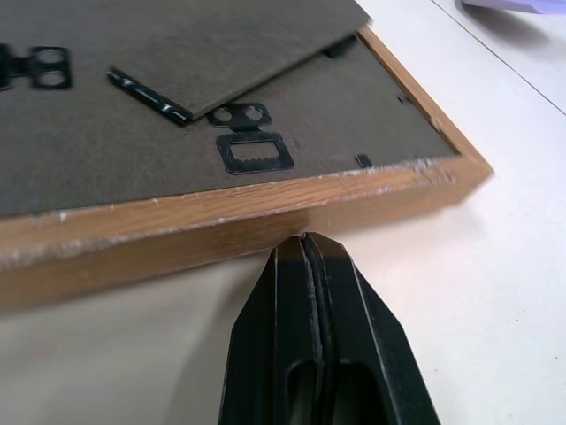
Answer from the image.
viewer distance to the spot at (223, 49):
0.128 m
viewer distance to the spot at (309, 298):
0.067 m
viewer distance to the spot at (60, 225):
0.070 m
